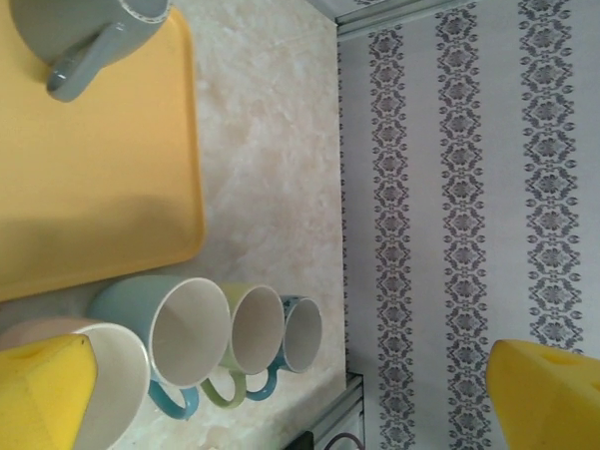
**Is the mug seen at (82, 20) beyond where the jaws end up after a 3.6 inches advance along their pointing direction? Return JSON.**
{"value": true}

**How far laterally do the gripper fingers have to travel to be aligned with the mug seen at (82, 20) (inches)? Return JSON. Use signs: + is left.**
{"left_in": 5.6}

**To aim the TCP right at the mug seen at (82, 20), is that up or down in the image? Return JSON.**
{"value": "up"}

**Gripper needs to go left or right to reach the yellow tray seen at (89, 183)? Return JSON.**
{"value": "left"}

